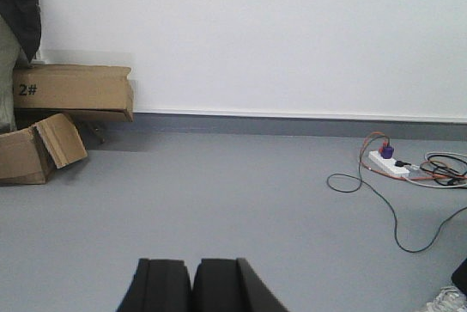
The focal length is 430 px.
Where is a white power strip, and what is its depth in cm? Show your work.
Position in the image: (387, 165)
Endpoints: (371, 151), (404, 176)
Size in pixels = √((404 - 371)² + (176 - 151)²) = 41 px
Actual size ≈ 20.9 cm
Depth = focal length · actual size / size in pixels = 430 · 20.9 / 41 = 219.2 cm
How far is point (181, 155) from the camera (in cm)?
209.6
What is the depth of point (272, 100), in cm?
220.3
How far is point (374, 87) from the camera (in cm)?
214.2
